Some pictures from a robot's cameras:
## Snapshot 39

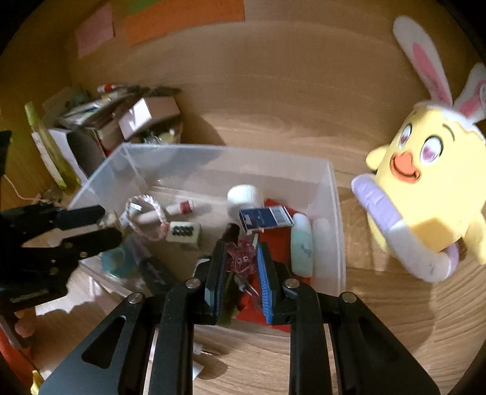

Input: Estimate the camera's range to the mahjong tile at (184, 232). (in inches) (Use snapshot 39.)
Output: 7in
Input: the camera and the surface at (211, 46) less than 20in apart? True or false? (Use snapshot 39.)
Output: true
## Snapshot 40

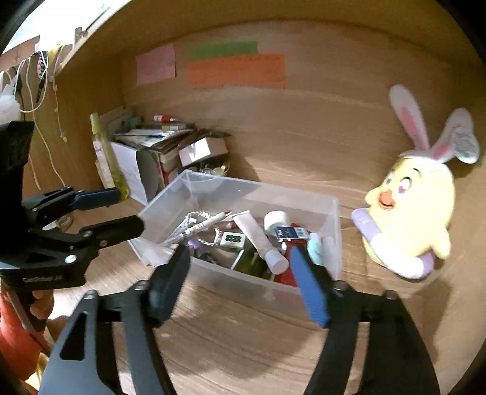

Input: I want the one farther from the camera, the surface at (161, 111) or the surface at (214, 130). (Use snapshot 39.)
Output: the surface at (214, 130)
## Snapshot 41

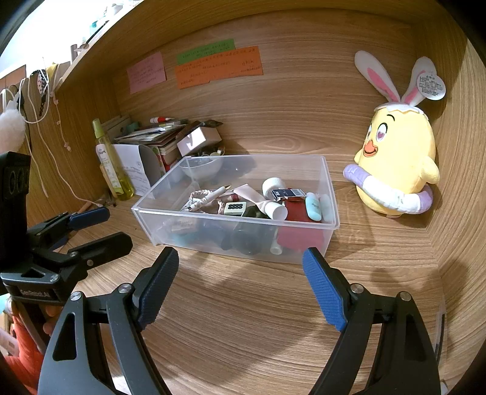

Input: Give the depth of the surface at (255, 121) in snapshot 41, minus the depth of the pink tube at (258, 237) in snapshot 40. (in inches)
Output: 5in
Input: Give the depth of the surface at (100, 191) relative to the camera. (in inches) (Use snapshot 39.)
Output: 7in
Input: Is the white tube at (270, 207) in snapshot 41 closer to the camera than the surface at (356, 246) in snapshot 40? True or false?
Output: true
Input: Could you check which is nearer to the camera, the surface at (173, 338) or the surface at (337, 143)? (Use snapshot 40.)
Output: the surface at (173, 338)
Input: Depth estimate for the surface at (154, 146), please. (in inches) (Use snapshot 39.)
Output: 8in
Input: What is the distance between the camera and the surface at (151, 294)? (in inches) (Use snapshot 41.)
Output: 3in
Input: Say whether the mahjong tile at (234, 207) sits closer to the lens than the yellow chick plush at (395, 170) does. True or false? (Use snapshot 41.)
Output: false
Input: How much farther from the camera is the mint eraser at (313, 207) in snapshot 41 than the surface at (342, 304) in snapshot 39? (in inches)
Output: 7in
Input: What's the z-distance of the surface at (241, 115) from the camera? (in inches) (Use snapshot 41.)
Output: 15in
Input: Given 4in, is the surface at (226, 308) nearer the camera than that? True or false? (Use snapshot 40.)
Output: false
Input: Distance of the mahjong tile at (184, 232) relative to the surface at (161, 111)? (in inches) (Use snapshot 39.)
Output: 7in
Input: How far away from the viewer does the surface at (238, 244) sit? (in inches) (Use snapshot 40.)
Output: 10in
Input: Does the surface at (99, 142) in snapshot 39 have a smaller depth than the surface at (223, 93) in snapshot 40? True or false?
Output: true
